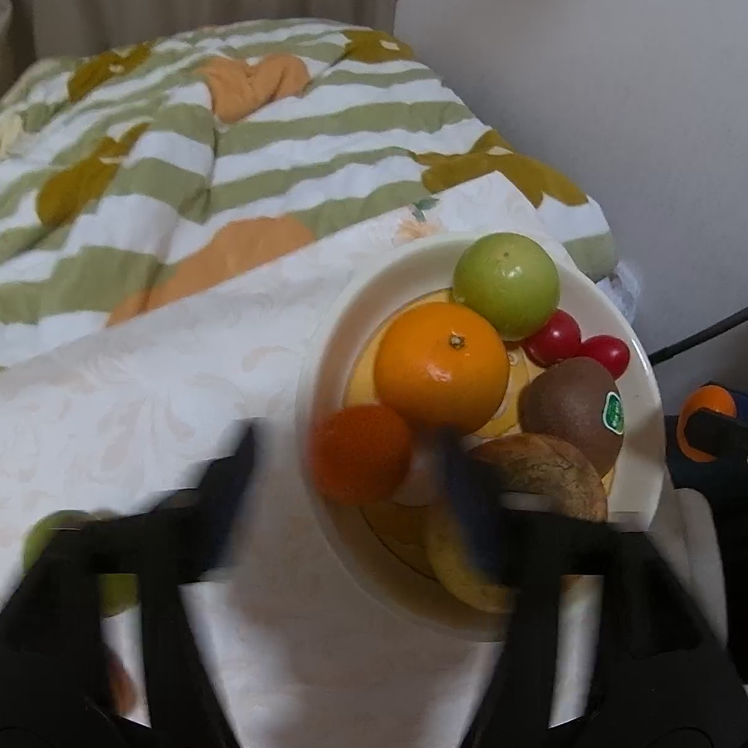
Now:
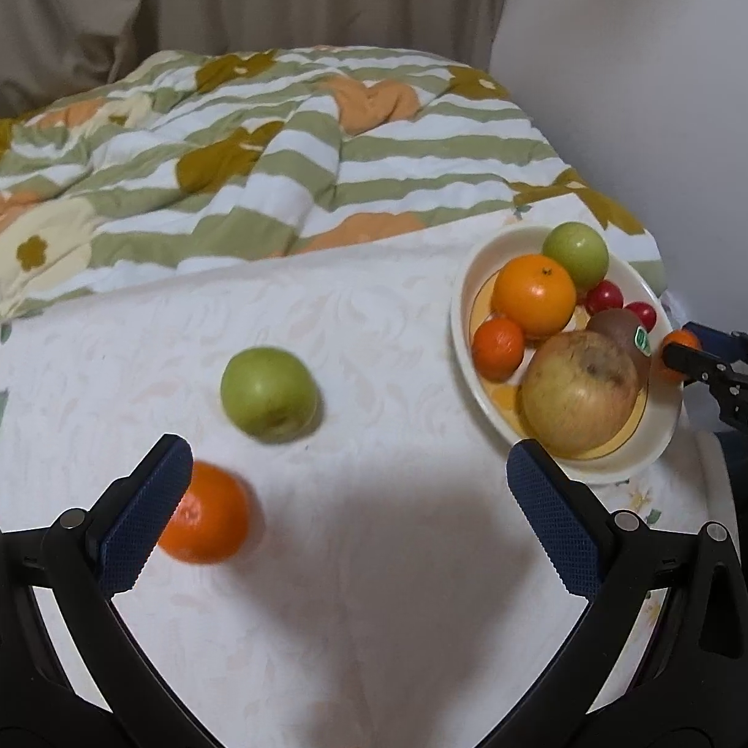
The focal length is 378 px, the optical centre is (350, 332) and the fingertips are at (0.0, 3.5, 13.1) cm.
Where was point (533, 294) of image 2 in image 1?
[434, 380]
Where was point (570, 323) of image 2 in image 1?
[502, 402]
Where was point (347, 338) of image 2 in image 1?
[169, 463]
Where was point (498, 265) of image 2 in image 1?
[386, 312]
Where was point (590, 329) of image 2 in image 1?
[533, 415]
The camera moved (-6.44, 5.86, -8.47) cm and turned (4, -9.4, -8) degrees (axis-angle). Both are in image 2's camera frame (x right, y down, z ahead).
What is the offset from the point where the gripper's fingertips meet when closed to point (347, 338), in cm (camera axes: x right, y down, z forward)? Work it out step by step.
Match in image 1: (169, 463)
Lens distortion: too large to triangulate
Depth by eye ≈ 24.6 cm
Right of the camera = (x - centre x) × depth / focal length = (347 - 350) × 24.6 / 378 = -0.2 cm
Down from the camera = (y - centre y) × depth / focal length = (338 - 332) × 24.6 / 378 = 0.4 cm
From the fingertips = (right, down, depth) - fingertips = (-0.2, 0.4, 24.6) - (0.0, 3.5, 13.1) = (-0.2, -3.1, 11.5) cm
Between the fingers? no
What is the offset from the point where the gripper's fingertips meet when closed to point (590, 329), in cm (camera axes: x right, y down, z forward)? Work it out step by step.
Match in image 1: (533, 415)
Lens distortion: large, but it has little effect on this depth
Without the rotation = (533, 415) rotated by (-4, 9.4, 8) degrees = (604, 486)
Shift in y = 486 - 329 = 157 px
Pixels from centre = 486 - 332 = 154 px
Depth = (focal length × move down - pixels from centre × move ahead) / shift = (378 × 5.86 - 154 × (-8.47)) / 157 = (2215.08 - (-1304.38)) / 157 = 3519.46 / 157 = 22.4 cm
Right of the camera ≈ 16.6 cm
Down from the camera ≈ -0.2 cm
From the fingertips = (right, down, depth) - fingertips = (16.6, -0.2, 22.4) - (0.0, 3.5, 13.1) = (16.6, -3.7, 9.3) cm
Between the fingers? no
